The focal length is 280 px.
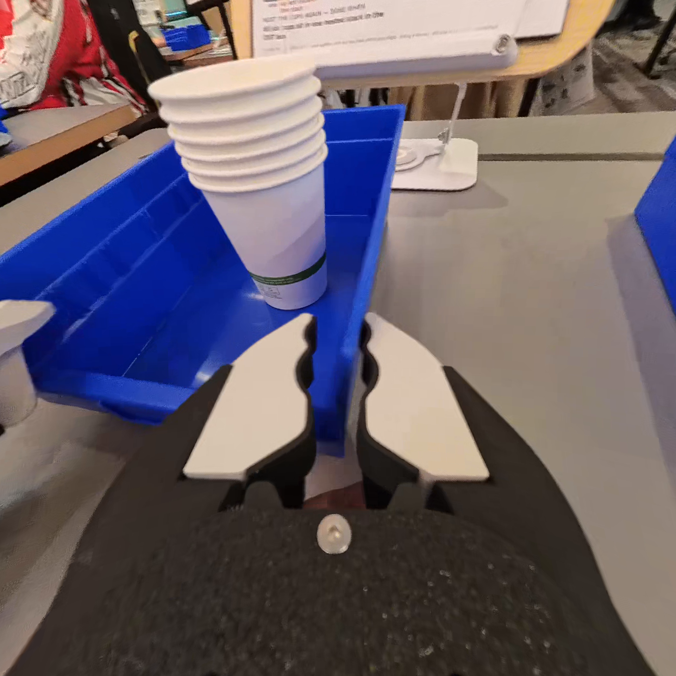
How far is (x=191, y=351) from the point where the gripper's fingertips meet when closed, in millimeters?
151

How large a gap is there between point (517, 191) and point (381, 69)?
0.666 ft

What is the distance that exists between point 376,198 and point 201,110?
0.672ft

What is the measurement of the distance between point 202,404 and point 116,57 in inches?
63.15

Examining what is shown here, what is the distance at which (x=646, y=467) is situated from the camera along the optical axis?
15.2 cm

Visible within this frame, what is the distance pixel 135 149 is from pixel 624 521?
88.6 cm

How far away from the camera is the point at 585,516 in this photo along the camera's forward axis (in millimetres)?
142

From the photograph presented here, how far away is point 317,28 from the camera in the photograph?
10.84 inches

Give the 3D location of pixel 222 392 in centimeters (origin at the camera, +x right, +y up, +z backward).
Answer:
(-3.4, -1.6, -8.3)

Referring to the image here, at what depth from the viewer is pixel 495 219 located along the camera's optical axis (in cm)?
30.8

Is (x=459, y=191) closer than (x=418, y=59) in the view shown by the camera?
No

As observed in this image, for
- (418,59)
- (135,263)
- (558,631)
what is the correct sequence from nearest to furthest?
(558,631), (135,263), (418,59)

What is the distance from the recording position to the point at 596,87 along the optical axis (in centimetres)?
265.5

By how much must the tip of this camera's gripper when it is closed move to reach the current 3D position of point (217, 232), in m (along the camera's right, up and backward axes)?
(-0.134, 0.109, -0.174)

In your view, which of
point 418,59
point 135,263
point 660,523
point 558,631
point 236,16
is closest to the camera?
point 558,631

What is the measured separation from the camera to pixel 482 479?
6.2cm

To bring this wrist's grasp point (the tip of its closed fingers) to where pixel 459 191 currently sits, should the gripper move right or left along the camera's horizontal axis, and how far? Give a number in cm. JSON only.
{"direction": "right", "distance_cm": 15.2}

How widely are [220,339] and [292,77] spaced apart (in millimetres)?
180

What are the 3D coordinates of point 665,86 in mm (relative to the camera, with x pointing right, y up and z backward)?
(2854, 2197, -2474)

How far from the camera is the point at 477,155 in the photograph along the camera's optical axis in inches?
15.75

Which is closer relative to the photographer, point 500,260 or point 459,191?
point 500,260

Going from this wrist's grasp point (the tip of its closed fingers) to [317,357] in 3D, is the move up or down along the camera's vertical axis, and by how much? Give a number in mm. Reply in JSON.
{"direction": "down", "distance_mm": 24}

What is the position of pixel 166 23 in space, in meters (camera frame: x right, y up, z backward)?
(-1.415, 2.596, -2.337)

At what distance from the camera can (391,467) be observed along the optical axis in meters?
0.068

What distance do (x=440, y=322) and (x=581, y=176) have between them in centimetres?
30.4

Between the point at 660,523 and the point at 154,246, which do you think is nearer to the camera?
the point at 660,523

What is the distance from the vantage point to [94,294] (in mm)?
202
